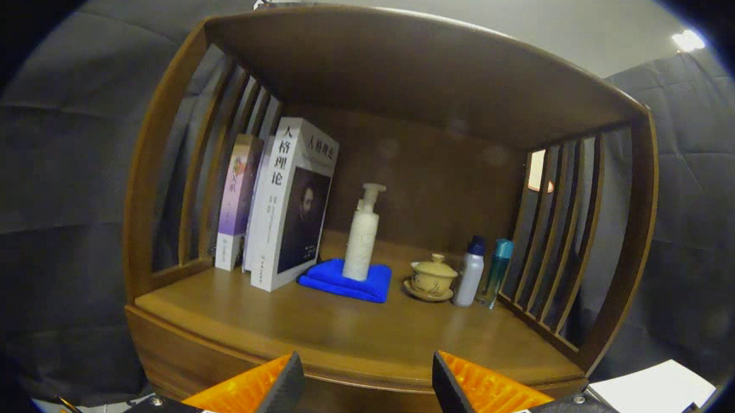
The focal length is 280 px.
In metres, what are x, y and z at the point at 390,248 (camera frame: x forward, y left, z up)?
(0.560, -0.046, -0.098)

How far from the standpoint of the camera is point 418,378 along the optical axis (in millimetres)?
202

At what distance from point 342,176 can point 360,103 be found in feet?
0.569

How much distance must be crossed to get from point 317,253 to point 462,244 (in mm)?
297

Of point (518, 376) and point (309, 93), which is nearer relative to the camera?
point (518, 376)

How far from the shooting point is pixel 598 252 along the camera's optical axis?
2.665ft

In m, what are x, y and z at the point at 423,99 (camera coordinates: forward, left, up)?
(0.427, -0.091, 0.208)

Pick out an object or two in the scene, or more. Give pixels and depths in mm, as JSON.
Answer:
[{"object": "small lidded cup", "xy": [433, 273], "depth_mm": 422}, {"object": "blue cloth", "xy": [330, 278], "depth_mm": 409}, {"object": "drawer", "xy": [368, 406], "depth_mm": 185}, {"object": "white pump bottle", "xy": [362, 234], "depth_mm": 452}, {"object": "countertop", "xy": [326, 338], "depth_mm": 256}]

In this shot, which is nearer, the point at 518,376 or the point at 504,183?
the point at 518,376

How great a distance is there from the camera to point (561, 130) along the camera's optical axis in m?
0.368

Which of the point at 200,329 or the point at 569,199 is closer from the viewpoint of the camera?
the point at 200,329

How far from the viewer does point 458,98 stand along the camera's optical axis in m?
0.386

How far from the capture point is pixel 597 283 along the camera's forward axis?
775mm

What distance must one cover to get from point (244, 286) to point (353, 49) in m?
0.390

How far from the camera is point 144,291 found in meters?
0.227

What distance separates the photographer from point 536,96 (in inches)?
11.72

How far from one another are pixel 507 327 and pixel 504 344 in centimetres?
6.5

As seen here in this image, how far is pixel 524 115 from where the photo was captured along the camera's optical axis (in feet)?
1.229
